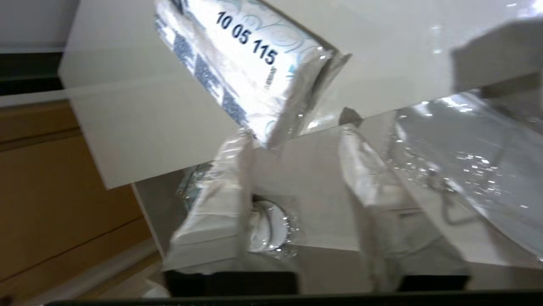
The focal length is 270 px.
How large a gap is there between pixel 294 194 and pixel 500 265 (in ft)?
1.086

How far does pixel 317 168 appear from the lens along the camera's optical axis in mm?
499

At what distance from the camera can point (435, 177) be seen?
1.194 feet

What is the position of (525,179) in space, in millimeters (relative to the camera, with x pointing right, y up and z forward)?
(249, -25, 268)

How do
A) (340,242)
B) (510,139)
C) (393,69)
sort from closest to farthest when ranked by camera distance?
(393,69), (510,139), (340,242)

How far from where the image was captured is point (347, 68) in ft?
0.616

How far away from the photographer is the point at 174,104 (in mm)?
346

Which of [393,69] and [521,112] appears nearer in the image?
[393,69]

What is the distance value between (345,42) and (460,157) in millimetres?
219

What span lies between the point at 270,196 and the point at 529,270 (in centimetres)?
42.6

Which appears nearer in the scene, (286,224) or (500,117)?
(500,117)

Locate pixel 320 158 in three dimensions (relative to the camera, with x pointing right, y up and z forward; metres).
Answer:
(0.082, -0.007, 0.487)

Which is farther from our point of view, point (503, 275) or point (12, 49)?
point (12, 49)

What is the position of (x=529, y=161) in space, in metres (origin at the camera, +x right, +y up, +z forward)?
(0.248, -0.006, 0.263)

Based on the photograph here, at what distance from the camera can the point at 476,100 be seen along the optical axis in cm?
30.2

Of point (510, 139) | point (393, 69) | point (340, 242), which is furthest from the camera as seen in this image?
point (340, 242)

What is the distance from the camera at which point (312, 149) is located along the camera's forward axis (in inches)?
19.38

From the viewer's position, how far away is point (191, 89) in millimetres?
308

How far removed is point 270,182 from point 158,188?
39.1 centimetres

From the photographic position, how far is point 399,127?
37.5 centimetres

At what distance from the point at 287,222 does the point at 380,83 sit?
0.451 meters

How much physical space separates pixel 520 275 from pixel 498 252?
3.1 cm

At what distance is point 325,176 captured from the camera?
490 mm
